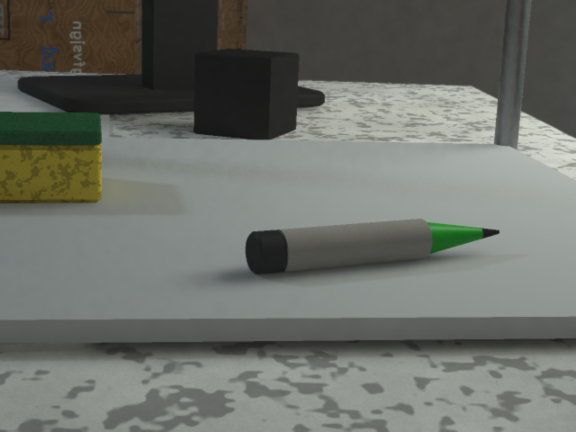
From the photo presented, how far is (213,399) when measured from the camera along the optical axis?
0.258 m

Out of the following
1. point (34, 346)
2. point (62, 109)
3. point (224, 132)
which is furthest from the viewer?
point (62, 109)

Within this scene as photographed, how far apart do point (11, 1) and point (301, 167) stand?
129.8 cm

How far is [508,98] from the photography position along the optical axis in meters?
0.603

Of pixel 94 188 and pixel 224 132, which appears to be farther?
pixel 224 132

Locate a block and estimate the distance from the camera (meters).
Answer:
[246,94], 0.647 meters

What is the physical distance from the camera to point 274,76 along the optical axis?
646mm

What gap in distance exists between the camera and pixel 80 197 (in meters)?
0.420

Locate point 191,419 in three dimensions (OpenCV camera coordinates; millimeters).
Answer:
(-24, 50, 246)

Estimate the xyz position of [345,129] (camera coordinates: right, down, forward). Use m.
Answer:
(0.041, -0.062, 0.713)

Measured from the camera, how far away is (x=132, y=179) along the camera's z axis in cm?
47.2

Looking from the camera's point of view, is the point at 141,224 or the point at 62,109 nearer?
the point at 141,224

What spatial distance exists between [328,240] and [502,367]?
7.7cm

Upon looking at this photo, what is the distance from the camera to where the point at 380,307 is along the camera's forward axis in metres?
0.305

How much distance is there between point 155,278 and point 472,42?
3.816m

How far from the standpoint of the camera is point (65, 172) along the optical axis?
416 mm

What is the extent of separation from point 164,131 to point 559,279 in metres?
0.382

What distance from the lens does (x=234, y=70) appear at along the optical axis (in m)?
0.646
